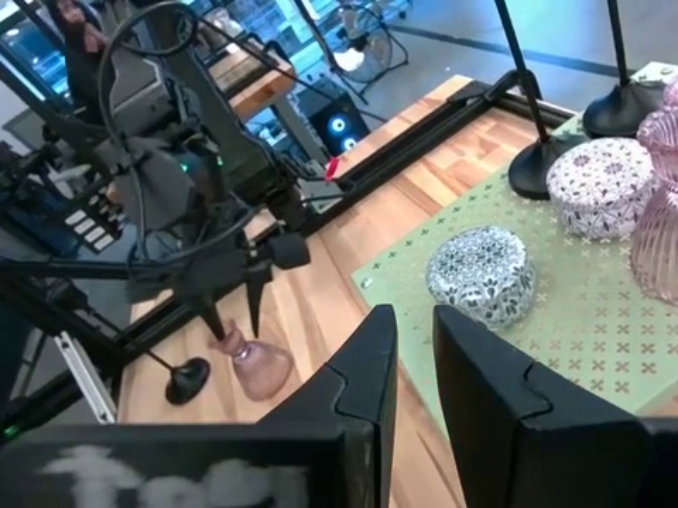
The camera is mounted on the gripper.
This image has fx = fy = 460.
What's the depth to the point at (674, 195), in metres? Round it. 0.20
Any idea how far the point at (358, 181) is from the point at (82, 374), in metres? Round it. 0.50
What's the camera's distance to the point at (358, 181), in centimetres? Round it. 75
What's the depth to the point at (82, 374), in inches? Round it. 27
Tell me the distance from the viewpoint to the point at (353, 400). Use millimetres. 63
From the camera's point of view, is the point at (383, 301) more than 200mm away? yes
